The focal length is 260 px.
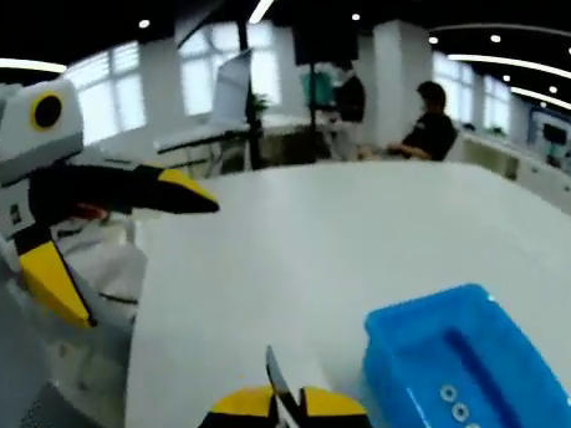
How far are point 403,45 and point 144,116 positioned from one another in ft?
12.371

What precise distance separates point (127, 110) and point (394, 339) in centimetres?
427.5

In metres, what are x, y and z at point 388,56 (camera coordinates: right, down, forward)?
(1.443, -2.336, 3.107)

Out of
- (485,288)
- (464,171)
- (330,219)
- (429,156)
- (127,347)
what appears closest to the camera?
(127,347)

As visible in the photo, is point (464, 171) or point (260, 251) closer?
point (260, 251)

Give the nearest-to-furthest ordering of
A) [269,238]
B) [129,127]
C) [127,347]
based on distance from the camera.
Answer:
[127,347], [269,238], [129,127]

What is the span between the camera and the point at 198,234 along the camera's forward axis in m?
0.392

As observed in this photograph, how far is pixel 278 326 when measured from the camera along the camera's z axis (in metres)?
0.223

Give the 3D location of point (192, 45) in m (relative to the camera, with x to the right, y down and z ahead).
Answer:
(-1.341, -2.567, 3.160)

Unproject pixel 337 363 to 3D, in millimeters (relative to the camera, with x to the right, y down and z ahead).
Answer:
(42, 118, 183)

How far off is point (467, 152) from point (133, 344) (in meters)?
3.313

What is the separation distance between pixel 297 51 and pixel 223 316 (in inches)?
81.30

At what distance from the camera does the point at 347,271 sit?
0.295m

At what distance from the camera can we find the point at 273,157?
107.58 inches

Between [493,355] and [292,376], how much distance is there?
0.172 m

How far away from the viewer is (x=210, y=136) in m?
0.670

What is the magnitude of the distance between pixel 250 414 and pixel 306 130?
2067 mm

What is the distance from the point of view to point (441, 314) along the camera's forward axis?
0.596 ft

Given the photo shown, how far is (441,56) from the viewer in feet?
12.192

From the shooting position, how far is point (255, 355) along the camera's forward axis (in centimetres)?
19.3

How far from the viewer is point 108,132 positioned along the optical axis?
10.725 ft

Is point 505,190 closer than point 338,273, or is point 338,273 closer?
point 338,273

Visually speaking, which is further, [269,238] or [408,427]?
[269,238]
